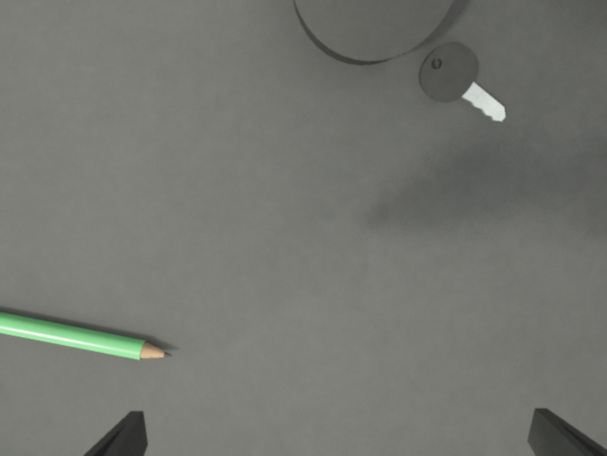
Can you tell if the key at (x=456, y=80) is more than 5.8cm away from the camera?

Yes.

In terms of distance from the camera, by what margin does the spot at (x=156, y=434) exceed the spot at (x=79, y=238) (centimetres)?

Around 3.8cm.

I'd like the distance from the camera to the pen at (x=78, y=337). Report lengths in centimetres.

Around 17.9cm.

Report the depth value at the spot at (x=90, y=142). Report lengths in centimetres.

Around 15.6cm.

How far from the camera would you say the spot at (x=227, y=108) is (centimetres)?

Around 15.1cm.

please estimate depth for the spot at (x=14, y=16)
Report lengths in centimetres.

Around 14.1cm.

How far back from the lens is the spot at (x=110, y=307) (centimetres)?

Around 18.2cm.

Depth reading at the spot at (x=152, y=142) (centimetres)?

Around 15.6cm.

